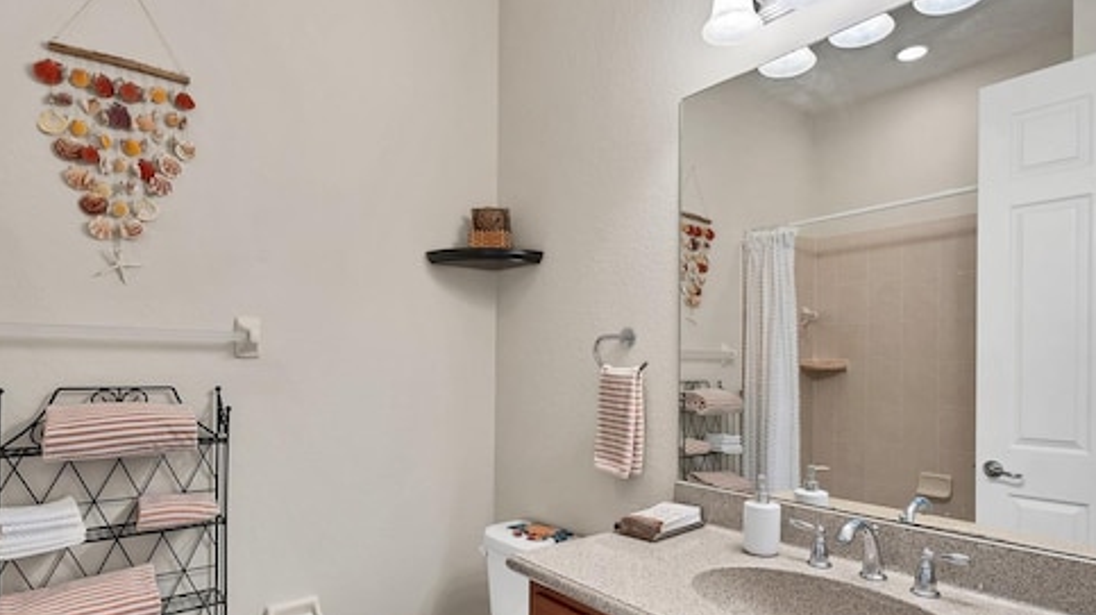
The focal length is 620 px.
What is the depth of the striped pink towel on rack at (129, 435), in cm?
144.0
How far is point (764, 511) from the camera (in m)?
1.32
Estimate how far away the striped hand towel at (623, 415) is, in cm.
173.9
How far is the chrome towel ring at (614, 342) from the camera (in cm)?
181.5
